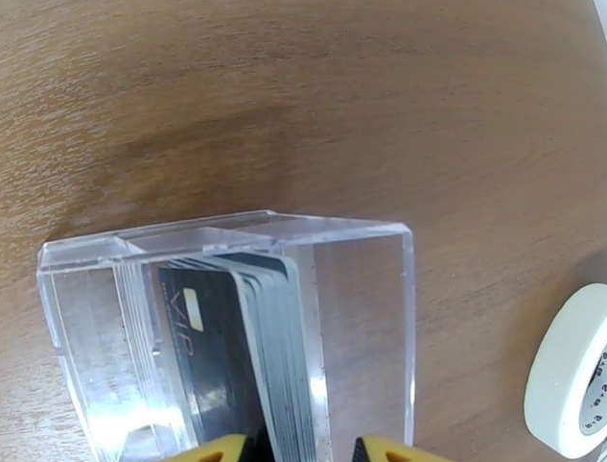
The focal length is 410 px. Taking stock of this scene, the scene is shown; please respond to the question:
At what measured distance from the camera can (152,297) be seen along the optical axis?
0.141 m

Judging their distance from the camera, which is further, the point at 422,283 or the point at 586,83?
the point at 586,83

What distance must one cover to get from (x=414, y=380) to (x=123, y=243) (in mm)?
142

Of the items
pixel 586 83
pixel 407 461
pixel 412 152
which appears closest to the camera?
pixel 407 461

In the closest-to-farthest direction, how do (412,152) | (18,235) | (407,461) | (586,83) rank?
(407,461) → (18,235) → (412,152) → (586,83)

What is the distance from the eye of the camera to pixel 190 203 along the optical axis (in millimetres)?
144

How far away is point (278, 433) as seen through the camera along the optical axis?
82mm

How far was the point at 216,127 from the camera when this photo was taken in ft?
0.471

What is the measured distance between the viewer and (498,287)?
0.613 feet

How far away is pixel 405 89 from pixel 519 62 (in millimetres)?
80

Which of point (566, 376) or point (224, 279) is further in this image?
point (566, 376)

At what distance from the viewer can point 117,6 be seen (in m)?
0.127

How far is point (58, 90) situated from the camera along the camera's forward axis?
124mm

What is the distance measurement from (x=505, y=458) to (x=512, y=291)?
12.3cm

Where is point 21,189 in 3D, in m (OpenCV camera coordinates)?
(-0.108, -0.016, 0.124)

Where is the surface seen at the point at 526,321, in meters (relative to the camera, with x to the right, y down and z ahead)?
(0.125, 0.050, 0.196)

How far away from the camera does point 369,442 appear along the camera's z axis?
0.080 m

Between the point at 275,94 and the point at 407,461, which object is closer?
the point at 407,461

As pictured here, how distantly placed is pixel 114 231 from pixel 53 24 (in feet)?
0.297

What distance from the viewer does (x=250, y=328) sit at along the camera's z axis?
0.260ft

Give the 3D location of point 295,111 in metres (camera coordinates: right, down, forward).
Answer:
(-0.003, -0.045, 0.151)

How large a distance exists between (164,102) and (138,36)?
3.0 centimetres

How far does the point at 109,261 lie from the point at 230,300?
7.2 centimetres
